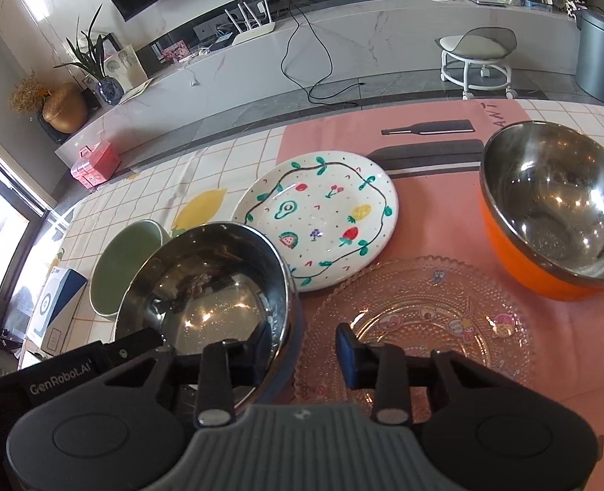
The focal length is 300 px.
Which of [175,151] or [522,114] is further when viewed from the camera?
[175,151]

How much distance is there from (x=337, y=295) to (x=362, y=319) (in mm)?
25

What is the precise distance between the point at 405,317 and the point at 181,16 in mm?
1611

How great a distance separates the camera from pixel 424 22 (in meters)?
0.86

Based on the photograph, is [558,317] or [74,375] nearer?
[74,375]

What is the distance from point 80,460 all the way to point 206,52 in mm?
1493

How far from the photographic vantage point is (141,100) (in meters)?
1.25

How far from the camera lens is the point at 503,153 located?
0.15 metres

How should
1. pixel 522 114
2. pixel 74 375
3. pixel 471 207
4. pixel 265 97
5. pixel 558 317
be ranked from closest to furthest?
pixel 74 375, pixel 558 317, pixel 471 207, pixel 522 114, pixel 265 97

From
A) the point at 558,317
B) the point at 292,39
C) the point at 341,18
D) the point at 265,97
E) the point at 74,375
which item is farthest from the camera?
the point at 265,97

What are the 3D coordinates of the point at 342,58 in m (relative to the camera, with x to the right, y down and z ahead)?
(0.160, -0.757, 1.052)

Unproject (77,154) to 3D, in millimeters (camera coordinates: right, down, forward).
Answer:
(-1469, -614, 1531)

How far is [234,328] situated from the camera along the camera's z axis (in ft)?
0.56

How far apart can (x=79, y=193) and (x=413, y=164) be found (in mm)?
2012

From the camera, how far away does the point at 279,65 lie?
1.11 m

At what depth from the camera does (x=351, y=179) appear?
0.832 feet

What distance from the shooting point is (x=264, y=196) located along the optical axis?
0.903 feet

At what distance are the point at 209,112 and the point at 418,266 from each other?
140.3cm

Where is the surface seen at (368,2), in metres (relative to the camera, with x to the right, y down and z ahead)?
(0.280, -1.044, 0.966)

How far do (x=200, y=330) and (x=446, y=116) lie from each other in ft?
0.99

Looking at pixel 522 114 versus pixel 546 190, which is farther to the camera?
pixel 522 114

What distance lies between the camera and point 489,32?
64.0 cm

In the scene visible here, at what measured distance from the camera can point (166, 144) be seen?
4.408ft
